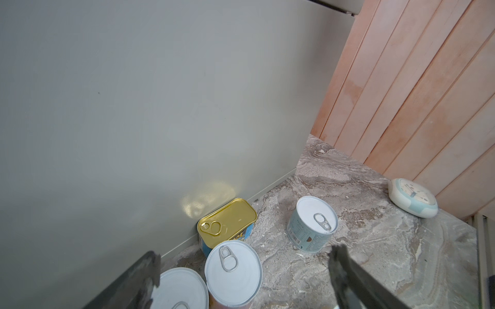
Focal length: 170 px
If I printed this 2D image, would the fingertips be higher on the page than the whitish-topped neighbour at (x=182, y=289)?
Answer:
Yes.
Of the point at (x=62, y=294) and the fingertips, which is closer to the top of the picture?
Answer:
The fingertips are nearer the top of the picture than the point at (x=62, y=294).
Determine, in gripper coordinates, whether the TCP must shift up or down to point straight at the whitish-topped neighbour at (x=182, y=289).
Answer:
It's down in the gripper's frame.
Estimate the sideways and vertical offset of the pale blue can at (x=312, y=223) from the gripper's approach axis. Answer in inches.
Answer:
In the gripper's frame, pointing the fingers straight at the pale blue can at (x=312, y=223) calls for a shift of 4.8 in to the right and 5.4 in down.
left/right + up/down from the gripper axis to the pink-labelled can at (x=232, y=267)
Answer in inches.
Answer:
Shift 0.4 in to the left and 5.2 in down.
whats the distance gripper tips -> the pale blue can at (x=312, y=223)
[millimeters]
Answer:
approx 240 mm
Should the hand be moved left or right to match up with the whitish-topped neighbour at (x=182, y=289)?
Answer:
The answer is left.
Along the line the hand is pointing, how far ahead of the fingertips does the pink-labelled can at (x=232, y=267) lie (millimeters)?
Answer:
83 mm forward.
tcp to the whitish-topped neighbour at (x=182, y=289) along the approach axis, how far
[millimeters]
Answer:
About 57 mm.
